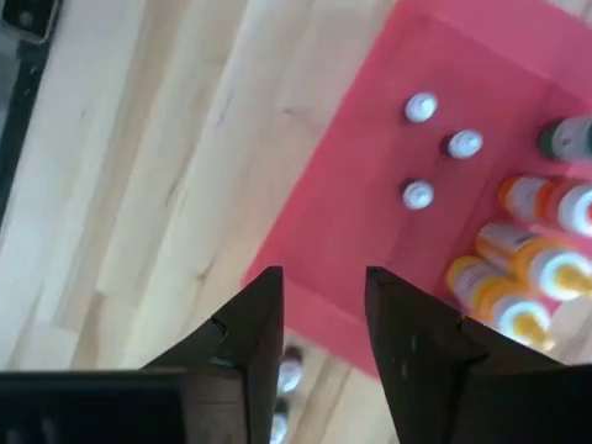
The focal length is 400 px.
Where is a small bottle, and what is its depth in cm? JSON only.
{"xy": [533, 257], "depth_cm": 23.5}
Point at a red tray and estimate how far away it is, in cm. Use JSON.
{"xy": [519, 69], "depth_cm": 29.5}
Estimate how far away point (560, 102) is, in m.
0.296
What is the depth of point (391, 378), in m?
0.089
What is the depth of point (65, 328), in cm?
35.9
